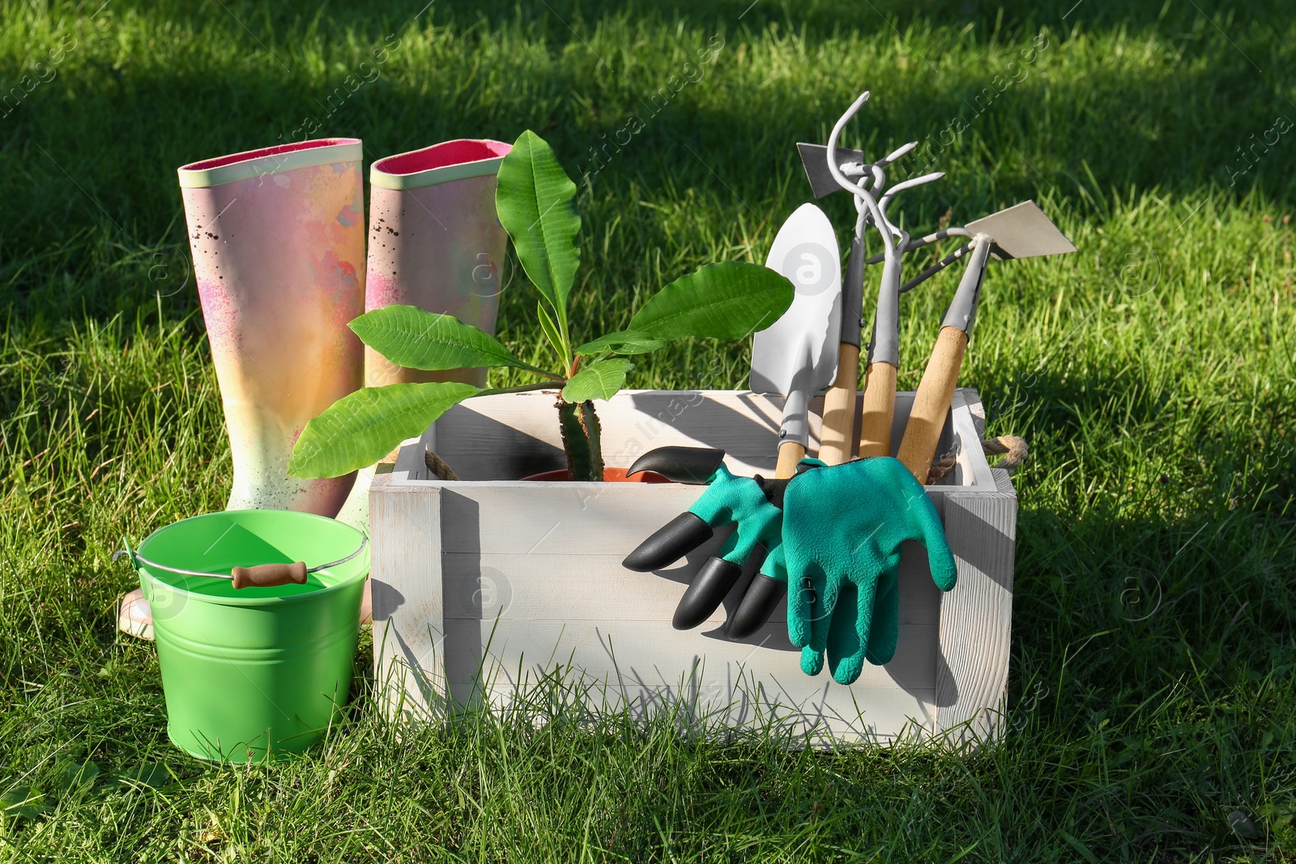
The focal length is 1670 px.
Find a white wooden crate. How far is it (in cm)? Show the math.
Pixel: (615, 628)
Edges: (376, 546), (1008, 618)
Size in the image = sqrt((1008 - 376)^2 + (618 - 546)^2) = 636 px
True size: about 44.0 cm
Depth = focal length * true size / size in the image = 1670 * 44.0 / 636 = 115.5 cm
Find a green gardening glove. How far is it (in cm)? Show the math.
Pixel: (854, 561)
Edges: (833, 678), (875, 457)
Size in the image = sqrt((875 - 833)^2 + (678 - 457)^2) = 225 px
True size: about 14.8 cm
Depth = focal length * true size / size in the image = 1670 * 14.8 / 225 = 109.8 cm
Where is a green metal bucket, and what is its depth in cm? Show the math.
Pixel: (253, 630)
Edges: (245, 759), (261, 511)
Size in the image = sqrt((261 - 245)^2 + (759 - 511)^2) = 249 px
True size: about 17.4 cm
Depth = focal length * true size / size in the image = 1670 * 17.4 / 249 = 116.7 cm
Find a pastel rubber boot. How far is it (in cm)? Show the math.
Pixel: (431, 255)
Edges: (360, 527), (462, 138)
Size in the image = sqrt((462 - 360)^2 + (527 - 138)^2) = 402 px
True size: about 30.7 cm
Depth = focal length * true size / size in the image = 1670 * 30.7 / 402 = 127.5 cm
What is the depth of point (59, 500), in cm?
142.9
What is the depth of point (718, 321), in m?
1.14
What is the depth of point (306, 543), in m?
1.27
